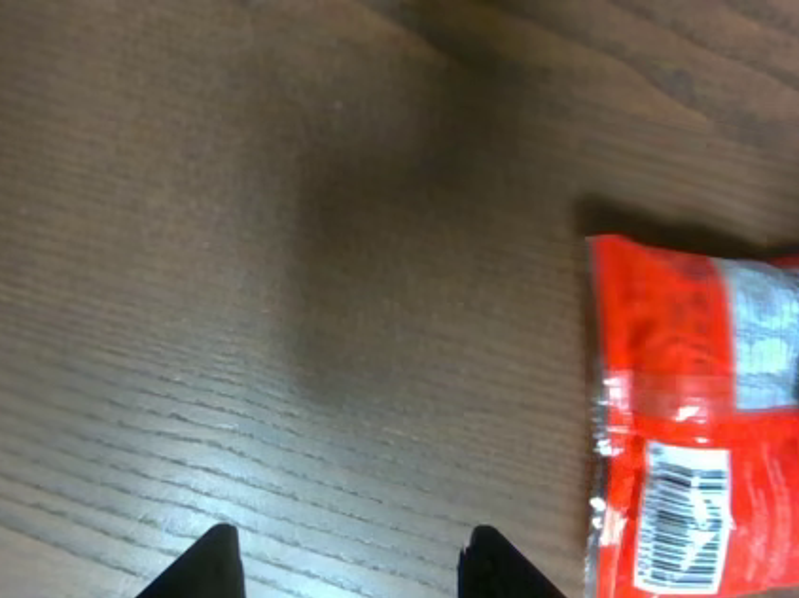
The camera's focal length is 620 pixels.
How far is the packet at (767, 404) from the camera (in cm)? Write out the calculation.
Real size ≈ 9.4 cm
Endpoints: (765, 589), (769, 263)
Size in pixels = √((769 − 765)² + (589 − 263)²) = 326 px
Distance = focal length × real size ÷ size in pixels = 620 × 9.4 ÷ 326 = 17.9 cm
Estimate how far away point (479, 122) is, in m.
0.188
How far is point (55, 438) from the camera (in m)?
0.189
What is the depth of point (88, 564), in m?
0.192
